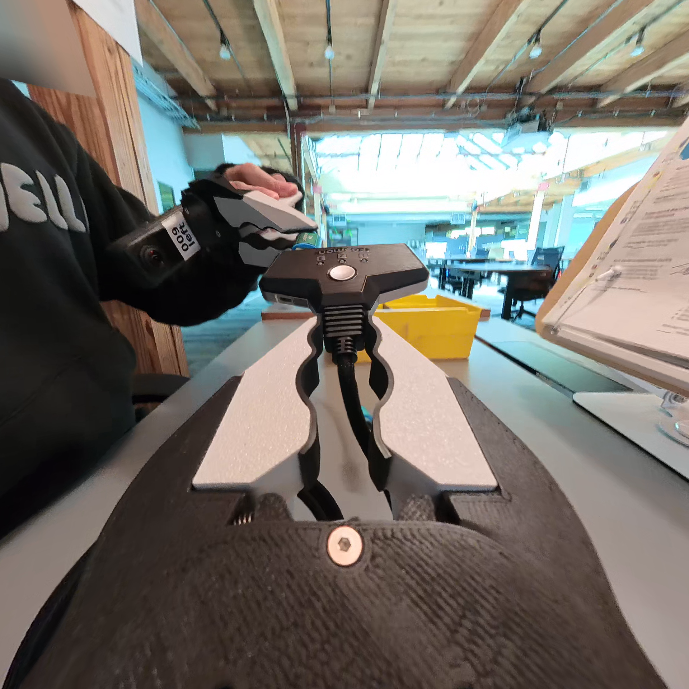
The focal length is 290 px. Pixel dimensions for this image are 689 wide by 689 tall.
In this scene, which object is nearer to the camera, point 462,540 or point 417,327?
point 462,540

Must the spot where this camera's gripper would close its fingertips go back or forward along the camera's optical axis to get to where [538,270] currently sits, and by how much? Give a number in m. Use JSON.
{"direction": "forward", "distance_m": 3.064}

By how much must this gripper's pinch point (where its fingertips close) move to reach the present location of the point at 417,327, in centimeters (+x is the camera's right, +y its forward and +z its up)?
(13.4, 37.9, 1.7)

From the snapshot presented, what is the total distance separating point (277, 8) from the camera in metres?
3.061

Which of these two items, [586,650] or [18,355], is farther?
[18,355]

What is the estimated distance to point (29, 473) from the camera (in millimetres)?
222

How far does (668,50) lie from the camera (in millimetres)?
3658

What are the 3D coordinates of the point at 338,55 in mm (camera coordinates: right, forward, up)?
(-82, 3778, 3773)

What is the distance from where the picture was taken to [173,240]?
11.02 inches

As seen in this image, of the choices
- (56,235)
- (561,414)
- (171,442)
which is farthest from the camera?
(561,414)

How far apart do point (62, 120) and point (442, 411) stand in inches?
44.19

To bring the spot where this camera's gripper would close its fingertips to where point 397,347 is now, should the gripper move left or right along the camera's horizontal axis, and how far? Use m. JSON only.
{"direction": "right", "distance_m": 0.020}

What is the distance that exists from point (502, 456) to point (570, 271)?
0.451 meters

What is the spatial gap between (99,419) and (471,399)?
1.136 feet

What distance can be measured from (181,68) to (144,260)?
509.5 centimetres

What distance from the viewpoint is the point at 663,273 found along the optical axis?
29.0 centimetres

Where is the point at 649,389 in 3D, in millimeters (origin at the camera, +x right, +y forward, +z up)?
(458, 435, -67)

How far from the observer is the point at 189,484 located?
0.205 feet

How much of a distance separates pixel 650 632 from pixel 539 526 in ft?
0.669

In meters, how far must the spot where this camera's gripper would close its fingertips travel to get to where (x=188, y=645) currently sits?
0.128

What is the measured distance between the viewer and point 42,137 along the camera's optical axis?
0.978 ft

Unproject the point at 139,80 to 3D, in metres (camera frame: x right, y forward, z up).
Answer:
(-2.502, 3.520, 3.214)

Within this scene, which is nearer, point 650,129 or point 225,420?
point 225,420

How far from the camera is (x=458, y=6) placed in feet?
10.054

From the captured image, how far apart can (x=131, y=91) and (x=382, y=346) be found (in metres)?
1.180

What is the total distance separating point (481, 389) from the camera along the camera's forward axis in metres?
0.440

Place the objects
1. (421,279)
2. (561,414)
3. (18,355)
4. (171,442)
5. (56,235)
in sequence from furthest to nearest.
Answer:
(561,414)
(56,235)
(18,355)
(421,279)
(171,442)
